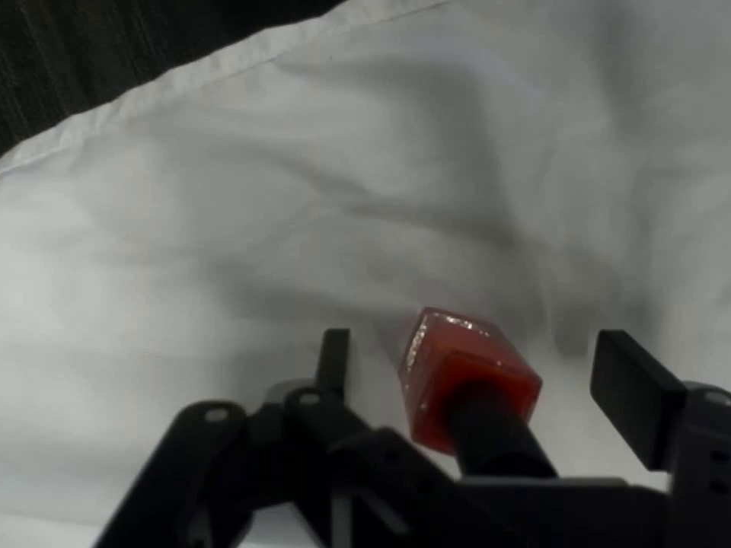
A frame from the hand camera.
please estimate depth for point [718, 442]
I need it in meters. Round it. Close to 0.10 meters.
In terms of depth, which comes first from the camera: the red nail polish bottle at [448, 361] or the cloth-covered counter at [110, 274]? Closer: the red nail polish bottle
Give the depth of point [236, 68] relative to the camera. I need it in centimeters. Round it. Close to 16 centimeters.
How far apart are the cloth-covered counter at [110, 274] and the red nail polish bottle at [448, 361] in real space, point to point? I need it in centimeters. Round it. Approximately 11 centimeters.
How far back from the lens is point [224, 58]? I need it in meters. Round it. Roughly 0.16 meters from the viewpoint.
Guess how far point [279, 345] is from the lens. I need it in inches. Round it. I'd say 7 inches.
